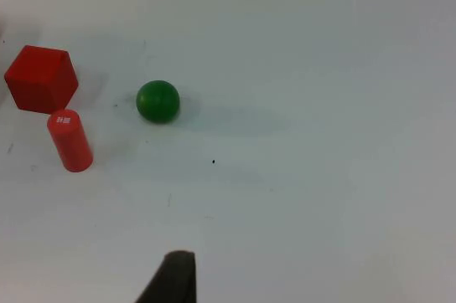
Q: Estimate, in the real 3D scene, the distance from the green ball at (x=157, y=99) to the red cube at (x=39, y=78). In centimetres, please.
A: about 11.7 centimetres
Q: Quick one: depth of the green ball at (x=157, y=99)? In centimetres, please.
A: about 50.3 centimetres
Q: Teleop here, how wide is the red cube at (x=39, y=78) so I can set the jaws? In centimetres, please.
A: about 7.6 centimetres
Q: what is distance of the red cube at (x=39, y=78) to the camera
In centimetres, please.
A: about 50.5 centimetres
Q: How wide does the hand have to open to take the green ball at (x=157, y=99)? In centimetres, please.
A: about 4.3 centimetres
